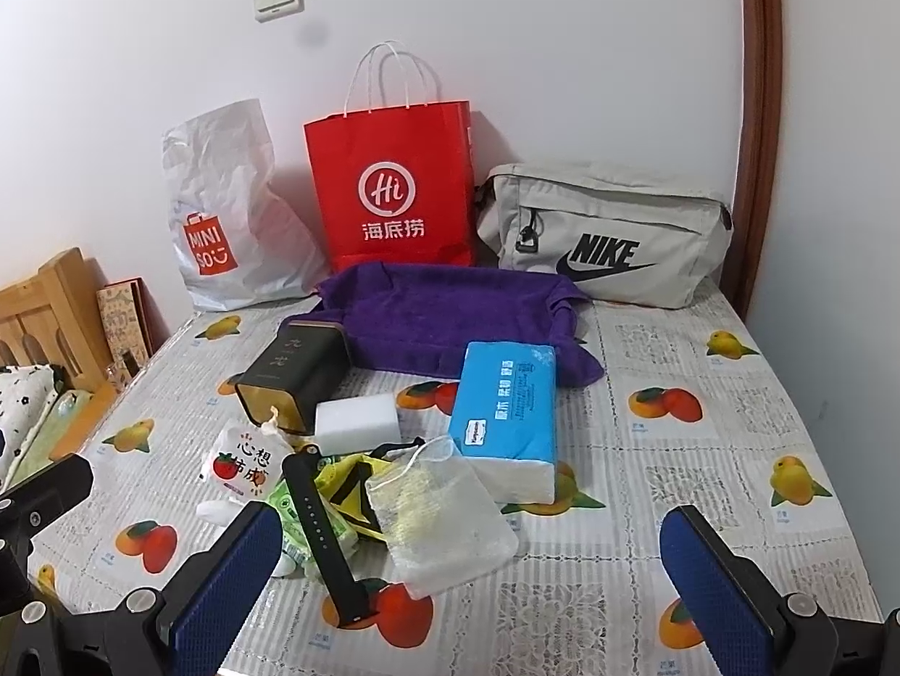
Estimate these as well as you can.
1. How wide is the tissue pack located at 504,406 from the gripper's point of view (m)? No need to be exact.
Roughly 0.08m.
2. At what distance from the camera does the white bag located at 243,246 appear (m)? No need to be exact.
Roughly 0.57m.
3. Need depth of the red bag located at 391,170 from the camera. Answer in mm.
Roughly 583mm.
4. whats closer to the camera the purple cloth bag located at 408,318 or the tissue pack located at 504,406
The tissue pack.
